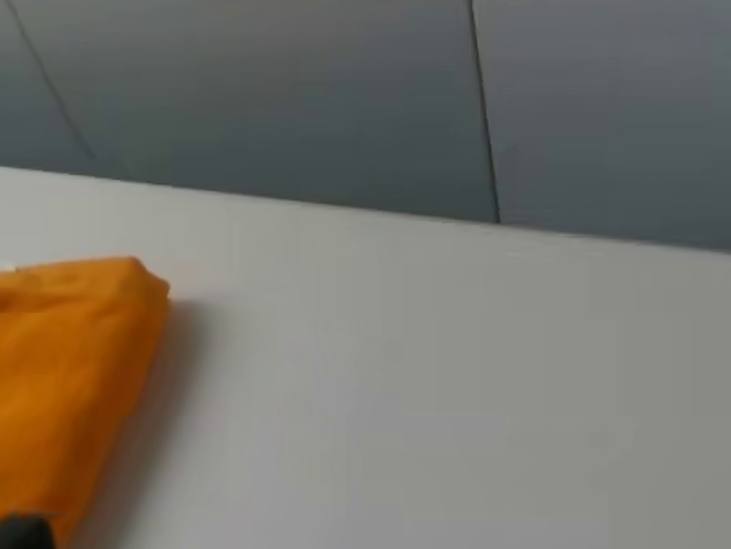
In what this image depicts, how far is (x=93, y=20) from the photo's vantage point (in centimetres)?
86.9

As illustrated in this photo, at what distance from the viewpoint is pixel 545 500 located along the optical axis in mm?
474

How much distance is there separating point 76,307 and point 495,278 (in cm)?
23.8

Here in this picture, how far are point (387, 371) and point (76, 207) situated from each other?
262 mm

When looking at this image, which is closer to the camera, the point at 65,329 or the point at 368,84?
the point at 65,329

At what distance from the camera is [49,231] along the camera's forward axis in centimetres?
65.9

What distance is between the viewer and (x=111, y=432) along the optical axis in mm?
537

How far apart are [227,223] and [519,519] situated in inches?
10.81

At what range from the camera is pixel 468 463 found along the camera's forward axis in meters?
0.494

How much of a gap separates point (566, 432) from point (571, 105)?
1.054 feet

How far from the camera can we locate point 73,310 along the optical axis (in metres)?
0.558

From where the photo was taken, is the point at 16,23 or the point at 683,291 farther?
the point at 16,23

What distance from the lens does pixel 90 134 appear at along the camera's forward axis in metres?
1.003

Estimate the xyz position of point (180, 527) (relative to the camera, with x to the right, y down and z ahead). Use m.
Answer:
(-0.094, 0.129, 0.505)

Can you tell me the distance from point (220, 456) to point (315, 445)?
52mm

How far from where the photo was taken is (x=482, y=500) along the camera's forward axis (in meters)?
0.480

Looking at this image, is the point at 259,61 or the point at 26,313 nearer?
the point at 26,313

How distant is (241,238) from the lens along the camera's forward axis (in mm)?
621

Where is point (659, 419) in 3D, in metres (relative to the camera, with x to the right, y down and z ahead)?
(0.148, 0.073, 0.488)

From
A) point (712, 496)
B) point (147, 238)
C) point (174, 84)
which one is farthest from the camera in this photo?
point (174, 84)

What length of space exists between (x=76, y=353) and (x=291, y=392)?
0.118 meters

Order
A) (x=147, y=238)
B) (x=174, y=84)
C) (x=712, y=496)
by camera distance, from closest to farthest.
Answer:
1. (x=712, y=496)
2. (x=147, y=238)
3. (x=174, y=84)

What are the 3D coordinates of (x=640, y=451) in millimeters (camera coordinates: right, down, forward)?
(136, 88, 479)
